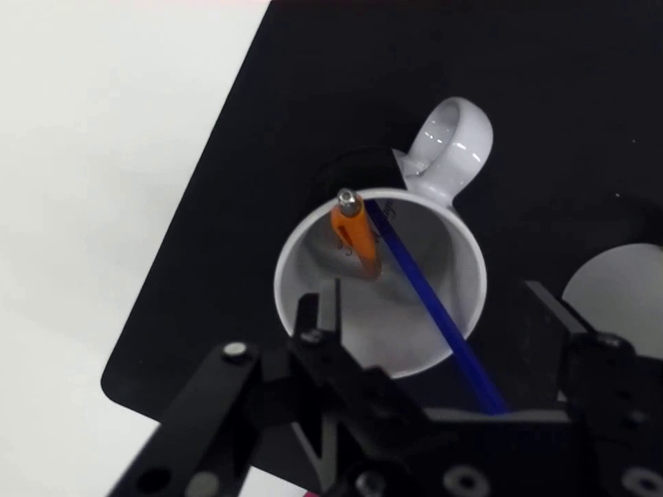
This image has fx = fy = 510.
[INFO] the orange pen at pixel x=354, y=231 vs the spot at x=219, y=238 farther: The spot at x=219, y=238
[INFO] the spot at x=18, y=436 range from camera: 15.8 inches
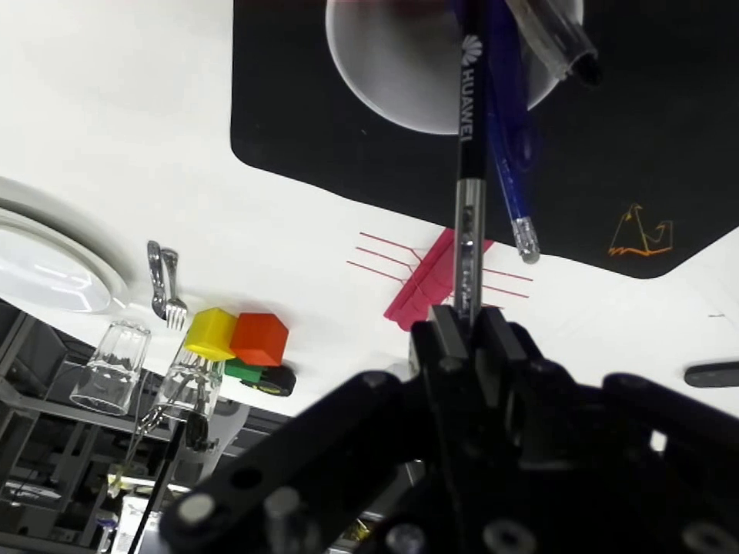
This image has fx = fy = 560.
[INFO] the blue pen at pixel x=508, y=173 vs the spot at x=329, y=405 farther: The blue pen at pixel x=508, y=173
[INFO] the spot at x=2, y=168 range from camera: 20.4 inches
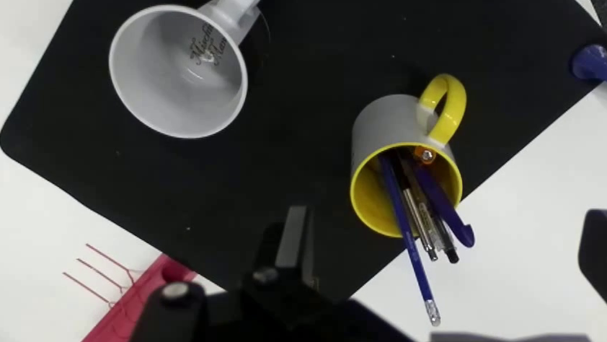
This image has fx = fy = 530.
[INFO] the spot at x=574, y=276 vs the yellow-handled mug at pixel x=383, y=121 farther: The spot at x=574, y=276
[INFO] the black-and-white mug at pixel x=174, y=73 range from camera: 15.7 inches
